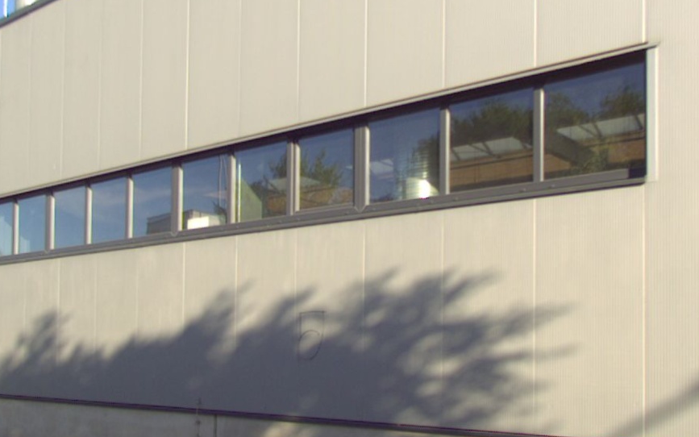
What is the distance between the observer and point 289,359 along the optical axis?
31.2 ft

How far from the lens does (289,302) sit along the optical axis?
960cm

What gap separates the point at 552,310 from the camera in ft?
25.3

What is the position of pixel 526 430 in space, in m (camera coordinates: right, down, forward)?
(1.68, 1.97, 7.68)

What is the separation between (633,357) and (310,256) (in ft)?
12.5

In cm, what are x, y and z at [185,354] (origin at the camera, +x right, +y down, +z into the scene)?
(-221, 177, 1056)

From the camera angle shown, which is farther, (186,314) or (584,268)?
(186,314)

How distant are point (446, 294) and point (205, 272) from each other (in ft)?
11.7

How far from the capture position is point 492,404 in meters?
7.93

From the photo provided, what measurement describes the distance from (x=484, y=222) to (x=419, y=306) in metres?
1.09

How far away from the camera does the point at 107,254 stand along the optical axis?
38.8 ft

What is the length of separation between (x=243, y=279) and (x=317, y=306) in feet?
4.21

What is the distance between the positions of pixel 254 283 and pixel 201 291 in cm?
95

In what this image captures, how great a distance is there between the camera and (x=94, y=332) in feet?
38.7

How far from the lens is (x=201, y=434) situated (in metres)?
10.2

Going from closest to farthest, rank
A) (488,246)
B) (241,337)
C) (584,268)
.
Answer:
(584,268), (488,246), (241,337)

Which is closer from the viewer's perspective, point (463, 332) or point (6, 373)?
point (463, 332)

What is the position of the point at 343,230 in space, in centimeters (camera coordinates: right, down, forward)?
(-8, 14, 929)

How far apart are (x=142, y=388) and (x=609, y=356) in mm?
6473

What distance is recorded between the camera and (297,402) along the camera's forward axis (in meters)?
9.32

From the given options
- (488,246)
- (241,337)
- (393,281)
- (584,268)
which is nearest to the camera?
(584,268)

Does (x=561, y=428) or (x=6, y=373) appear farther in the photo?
(x=6, y=373)

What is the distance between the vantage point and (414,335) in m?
8.56
